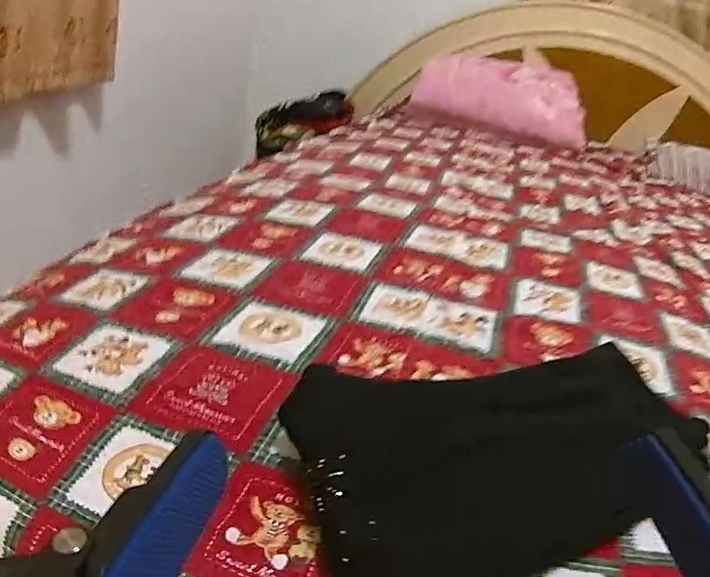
| farther from lens, pixel [248, 181] or pixel [176, 550] | Pixel [248, 181]. |
| pixel [169, 379] / pixel [83, 158] distance | 123.9 cm. |
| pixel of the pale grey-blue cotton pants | Pale grey-blue cotton pants not found. |
| red patchwork bedspread position in the image | [525, 263] |
| range the pink pillow at [500, 98] to pixel [127, 282] | 127.0 cm. |
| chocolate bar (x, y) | No chocolate bar in view. |
